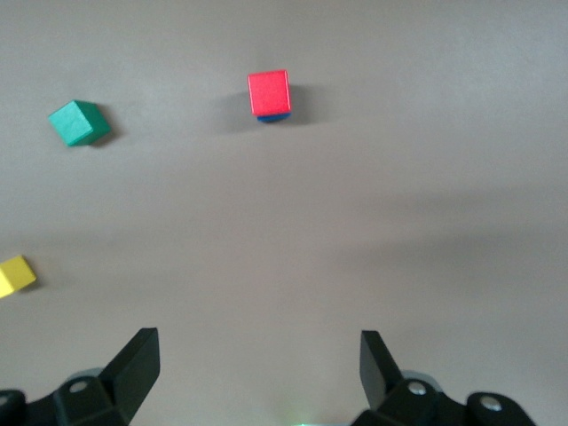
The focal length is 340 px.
camera range to pixel (349, 256) (centimetres): 57
direct distance pixel (232, 175)–pixel (287, 136) (centimetres): 11
pixel (30, 319) z distance from camera (centimetres): 62
